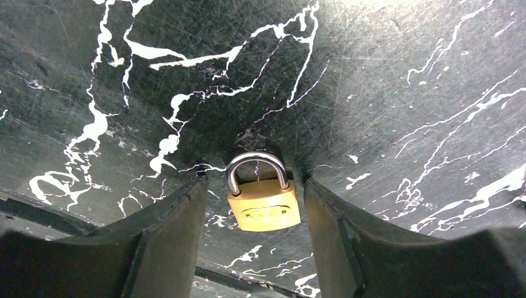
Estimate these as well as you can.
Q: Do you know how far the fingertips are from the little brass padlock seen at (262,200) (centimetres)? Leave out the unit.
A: 1.2
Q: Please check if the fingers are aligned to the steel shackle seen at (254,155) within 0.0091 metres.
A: no
